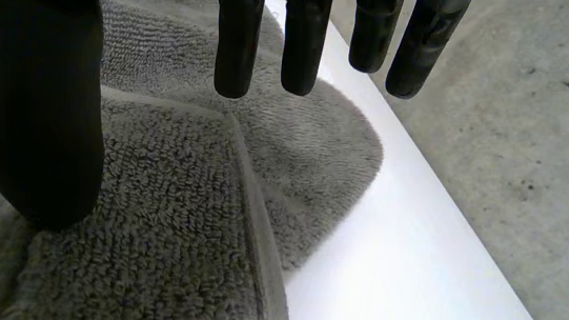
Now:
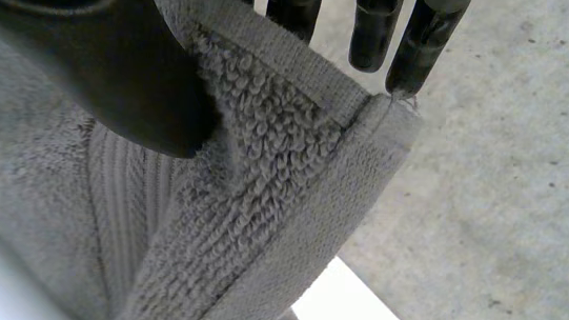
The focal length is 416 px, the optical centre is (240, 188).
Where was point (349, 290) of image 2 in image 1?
[485, 278]
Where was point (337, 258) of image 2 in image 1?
[473, 233]
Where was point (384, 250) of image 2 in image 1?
[545, 239]
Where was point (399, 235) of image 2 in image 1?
out of view
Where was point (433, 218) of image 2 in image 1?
out of view
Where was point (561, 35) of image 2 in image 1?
out of view
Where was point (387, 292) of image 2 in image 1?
[533, 292]
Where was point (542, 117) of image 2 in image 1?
out of view
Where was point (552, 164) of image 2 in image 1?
out of view
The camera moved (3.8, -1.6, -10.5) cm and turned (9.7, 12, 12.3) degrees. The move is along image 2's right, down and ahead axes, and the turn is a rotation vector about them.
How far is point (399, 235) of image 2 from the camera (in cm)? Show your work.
Same point in image 1: out of view, so can't triangulate
Estimated depth ~ 59.9 cm
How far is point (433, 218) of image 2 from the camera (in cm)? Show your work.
Same point in image 1: out of view, so can't triangulate
Estimated depth ~ 57.6 cm
